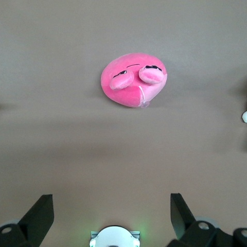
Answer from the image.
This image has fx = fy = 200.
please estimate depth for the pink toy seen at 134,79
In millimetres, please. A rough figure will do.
479 mm

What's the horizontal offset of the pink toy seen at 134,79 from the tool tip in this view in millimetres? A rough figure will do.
Right by 36 mm

